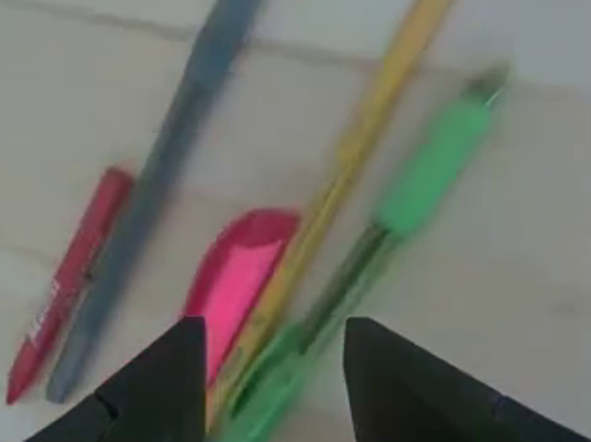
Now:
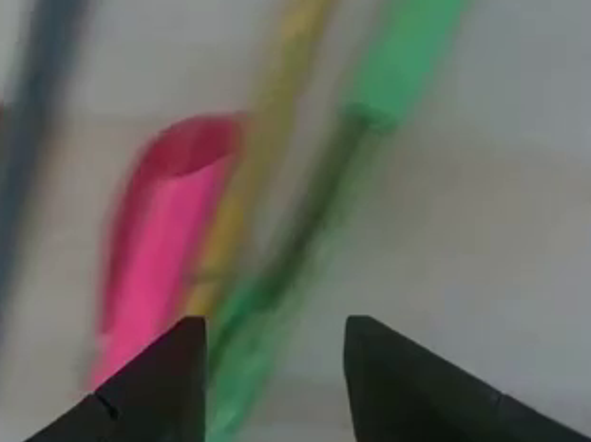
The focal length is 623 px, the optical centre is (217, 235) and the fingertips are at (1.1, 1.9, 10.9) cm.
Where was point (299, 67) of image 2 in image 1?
[344, 184]
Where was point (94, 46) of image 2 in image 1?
[207, 147]
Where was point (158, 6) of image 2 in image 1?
[254, 127]
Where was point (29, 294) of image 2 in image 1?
[130, 314]
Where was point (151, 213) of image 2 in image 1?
[225, 270]
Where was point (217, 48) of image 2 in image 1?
[289, 162]
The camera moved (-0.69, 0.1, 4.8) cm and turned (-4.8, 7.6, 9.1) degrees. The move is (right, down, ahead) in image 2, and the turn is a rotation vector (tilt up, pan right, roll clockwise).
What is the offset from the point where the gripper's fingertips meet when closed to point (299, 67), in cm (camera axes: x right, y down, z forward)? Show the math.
Match in image 1: (344, 184)
Lens distortion: small
With the camera's turn undone = (344, 184) rotated by (4.8, -7.6, -9.1) degrees = (247, 120)
Shift in y = 120 − 67 = 53 px
Pixels from centre = 120 − 235 = -115 px
Depth = (focal length × move down − pixels from centre × move ahead) ÷ shift = (623 × 0.1 − (-115) × 4.8) ÷ 53 = (62.3 − (-552)) ÷ 53 = 614.3 ÷ 53 = 11.6 cm
Right of the camera = (x − centre x) × depth ÷ focal length = (299 − 217) × 11.6 ÷ 623 = 1.5 cm
Down from the camera = (y − centre y) × depth ÷ focal length = (67 − 235) × 11.6 ÷ 623 = -3.1 cm
Offset = (right, down, depth) − fingertips = (1.5, -3.1, 11.6) − (1.1, 1.9, 10.9) = (0.4, -5.0, 0.7) cm
Between the fingers? no
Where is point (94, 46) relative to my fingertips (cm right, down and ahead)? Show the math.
Match in image 1: (207, 147)
Lens distortion: small
With the camera's turn undone = (207, 147) rotated by (4.8, -7.6, -9.1) degrees = (105, 101)
Shift in y = 101 − 46 = 55 px
Pixels from centre = 101 − 235 = -134 px
Depth = (focal length × move down − pixels from centre × move ahead) ÷ shift = (623 × 0.1 − (-134) × 4.8) ÷ 55 = (62.3 − (-643.2)) ÷ 55 = 705.5 ÷ 55 = 12.8 cm
Right of the camera = (x − centre x) × depth ÷ focal length = (94 − 217) × 12.8 ÷ 623 = -2.5 cm
Down from the camera = (y − centre y) × depth ÷ focal length = (46 − 235) × 12.8 ÷ 623 = -3.9 cm
Offset = (right, down, depth) − fingertips = (-2.5, -3.9, 12.8) − (1.1, 1.9, 10.9) = (-3.6, -5.8, 1.9) cm
Between the fingers? no
